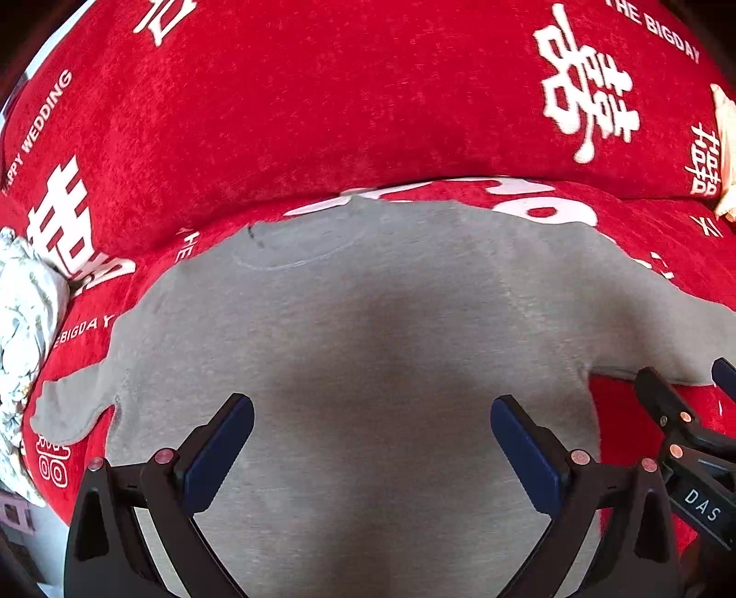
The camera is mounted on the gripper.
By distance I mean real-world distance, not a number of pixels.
> Between the point at (300, 544) and the point at (428, 328), how far is it?
165mm
> Is the point at (253, 434) further away from the camera than the point at (222, 452)?
yes
> Looking at this photo, what's the depth of the point at (233, 335)?
219mm
